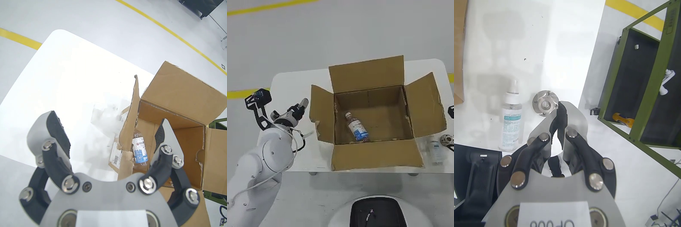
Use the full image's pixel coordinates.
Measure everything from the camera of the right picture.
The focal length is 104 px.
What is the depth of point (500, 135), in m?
0.23
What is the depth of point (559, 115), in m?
0.12
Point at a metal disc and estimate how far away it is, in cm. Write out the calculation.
Location: (545, 104)
Opposite edges: (534, 110), (555, 94)
Span in pixels = √((555 − 534)² + (110 − 94)²) = 26 px
Actual span ≈ 5.4 cm
Depth = focal length × actual span / span in pixels = 104 × 5.4 / 26 = 21.6 cm
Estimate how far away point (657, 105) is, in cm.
46.8
